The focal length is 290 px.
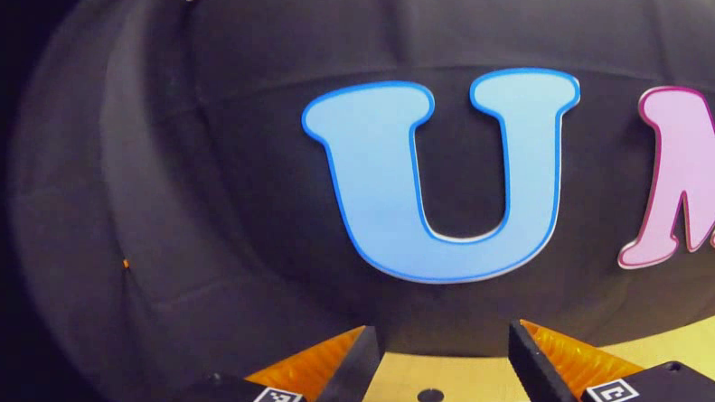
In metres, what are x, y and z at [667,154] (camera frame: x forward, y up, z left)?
(0.199, 0.070, -0.378)

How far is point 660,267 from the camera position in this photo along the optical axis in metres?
0.258

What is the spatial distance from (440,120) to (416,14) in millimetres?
147

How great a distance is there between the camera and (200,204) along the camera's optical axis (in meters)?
0.479

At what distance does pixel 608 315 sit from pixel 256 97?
2.322 ft

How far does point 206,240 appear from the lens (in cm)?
50.1

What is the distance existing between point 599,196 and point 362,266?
1.162ft

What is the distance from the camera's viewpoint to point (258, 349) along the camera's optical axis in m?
0.568

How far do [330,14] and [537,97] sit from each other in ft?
0.901

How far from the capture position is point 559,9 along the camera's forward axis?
0.197m

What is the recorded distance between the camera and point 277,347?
0.588m

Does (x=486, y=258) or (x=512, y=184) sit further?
(x=486, y=258)

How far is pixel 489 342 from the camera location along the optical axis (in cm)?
44.5

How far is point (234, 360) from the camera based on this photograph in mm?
535

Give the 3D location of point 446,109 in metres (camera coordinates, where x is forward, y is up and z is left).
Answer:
(0.294, 0.115, -0.093)

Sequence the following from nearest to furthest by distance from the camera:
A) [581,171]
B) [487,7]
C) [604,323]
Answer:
[487,7] → [581,171] → [604,323]

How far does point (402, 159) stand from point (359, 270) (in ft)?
0.695

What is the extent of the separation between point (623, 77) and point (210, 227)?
2.243 ft

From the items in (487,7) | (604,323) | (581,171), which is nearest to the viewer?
(487,7)

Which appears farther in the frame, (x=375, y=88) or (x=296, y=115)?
(x=296, y=115)

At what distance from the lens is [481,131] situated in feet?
0.950

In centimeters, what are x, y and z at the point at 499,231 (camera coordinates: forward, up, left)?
(32.9, -4.5, -17.6)

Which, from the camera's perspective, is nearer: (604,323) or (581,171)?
(581,171)
